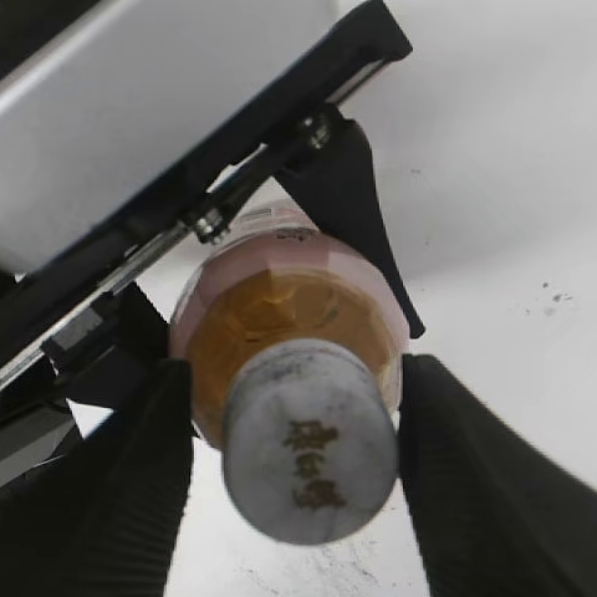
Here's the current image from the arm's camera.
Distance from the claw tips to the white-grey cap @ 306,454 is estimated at 1.0 inches.
